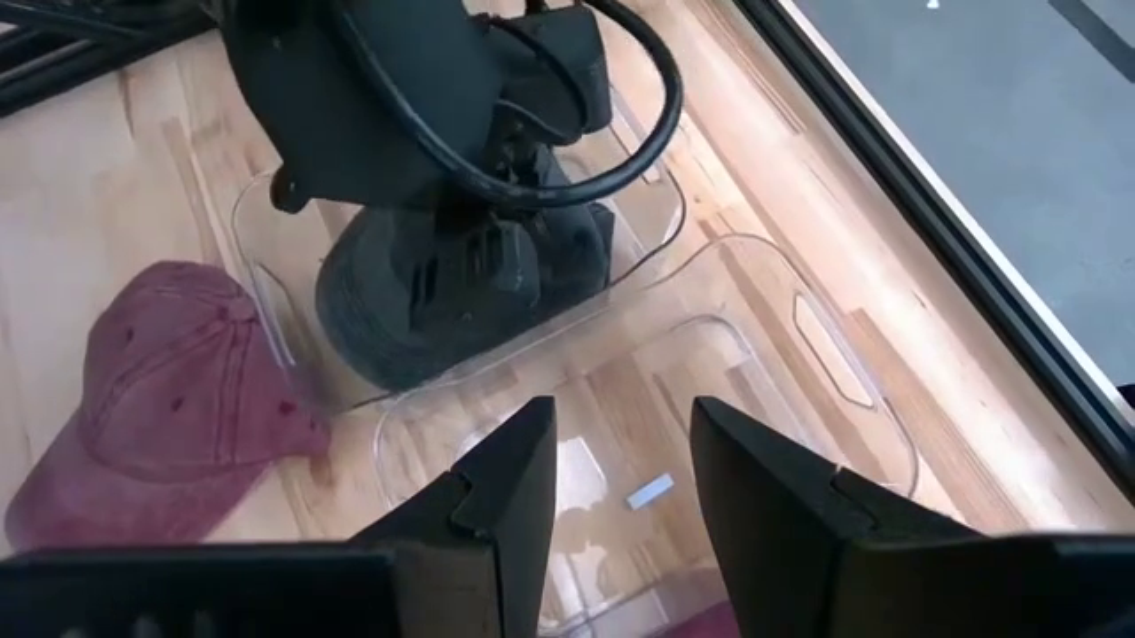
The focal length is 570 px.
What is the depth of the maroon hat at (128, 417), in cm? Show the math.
Physical span ≈ 14.5 cm
Edges: (85, 355), (208, 531)
Span in the image = √((208 - 85)² + (531 - 355)²) = 215 px
Depth = focal length × physical span / span in the image = 570 × 14.5 / 215 = 38.4 cm
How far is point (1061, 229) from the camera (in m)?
1.285
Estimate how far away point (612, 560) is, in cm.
38.3
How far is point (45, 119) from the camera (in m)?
0.544
